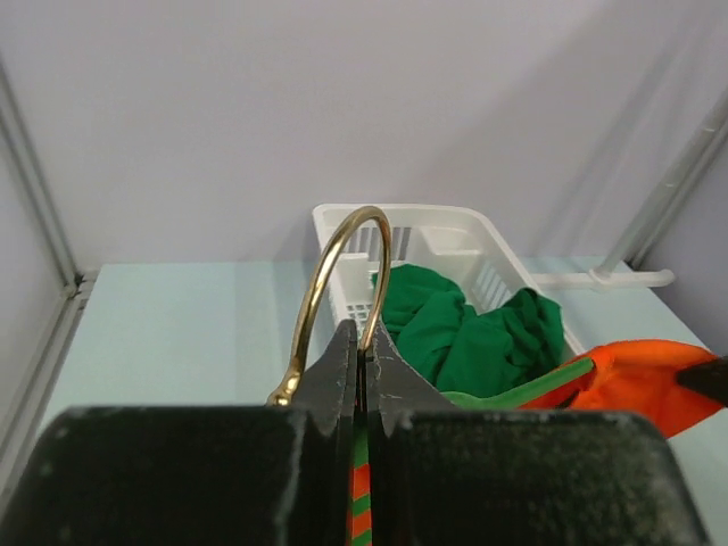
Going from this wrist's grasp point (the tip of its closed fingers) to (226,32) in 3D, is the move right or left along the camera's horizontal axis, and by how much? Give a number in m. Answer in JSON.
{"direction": "left", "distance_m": 0.185}

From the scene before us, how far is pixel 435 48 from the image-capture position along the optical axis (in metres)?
0.65

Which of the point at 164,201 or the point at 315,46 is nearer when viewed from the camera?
the point at 315,46

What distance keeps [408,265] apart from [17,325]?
597 millimetres

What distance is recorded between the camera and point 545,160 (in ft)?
2.71

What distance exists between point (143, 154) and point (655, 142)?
3.009 feet

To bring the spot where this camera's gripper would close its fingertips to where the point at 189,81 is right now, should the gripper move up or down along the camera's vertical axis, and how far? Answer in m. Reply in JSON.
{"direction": "up", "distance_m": 0.290}

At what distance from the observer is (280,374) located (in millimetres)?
659

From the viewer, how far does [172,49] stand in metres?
0.59

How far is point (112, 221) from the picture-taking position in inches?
28.72

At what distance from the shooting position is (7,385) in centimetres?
58.2

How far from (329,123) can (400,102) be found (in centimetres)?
11.7

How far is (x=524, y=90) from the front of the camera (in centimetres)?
72.4

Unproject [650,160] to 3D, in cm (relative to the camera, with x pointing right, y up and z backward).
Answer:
(56.1, 23.0, -87.5)

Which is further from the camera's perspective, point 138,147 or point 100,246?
point 100,246

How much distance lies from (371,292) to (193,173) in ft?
1.15

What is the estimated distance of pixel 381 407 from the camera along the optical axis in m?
0.08

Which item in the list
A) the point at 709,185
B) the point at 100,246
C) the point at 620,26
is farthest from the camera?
the point at 709,185

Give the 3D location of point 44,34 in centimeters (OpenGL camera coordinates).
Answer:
(-40.4, 30.3, -55.2)

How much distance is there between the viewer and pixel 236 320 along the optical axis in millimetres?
729

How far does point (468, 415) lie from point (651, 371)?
0.42m

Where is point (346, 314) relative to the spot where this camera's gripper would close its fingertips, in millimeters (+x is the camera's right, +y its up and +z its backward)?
(-26, -32, -429)

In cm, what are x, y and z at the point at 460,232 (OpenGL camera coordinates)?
(17.1, 8.2, -82.7)

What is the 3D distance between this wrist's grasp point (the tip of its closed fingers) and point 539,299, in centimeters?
52.7

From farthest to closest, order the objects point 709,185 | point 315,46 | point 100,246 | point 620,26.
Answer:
point 709,185 > point 100,246 > point 620,26 > point 315,46

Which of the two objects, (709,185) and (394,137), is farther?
(709,185)

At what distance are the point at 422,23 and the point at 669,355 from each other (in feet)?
1.73
